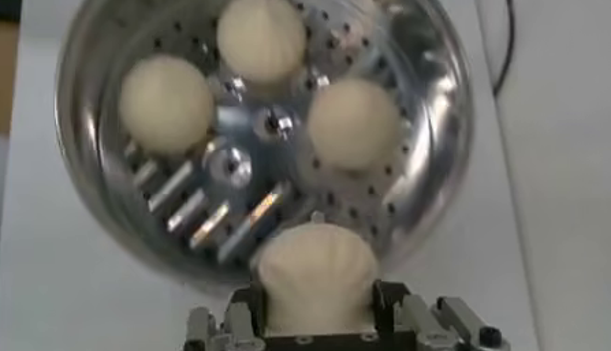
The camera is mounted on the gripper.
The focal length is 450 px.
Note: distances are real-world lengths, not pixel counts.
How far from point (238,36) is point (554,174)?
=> 45.1 cm
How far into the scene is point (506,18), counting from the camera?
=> 62.1 cm
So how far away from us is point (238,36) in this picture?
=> 35.6 cm
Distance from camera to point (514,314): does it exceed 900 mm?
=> nope
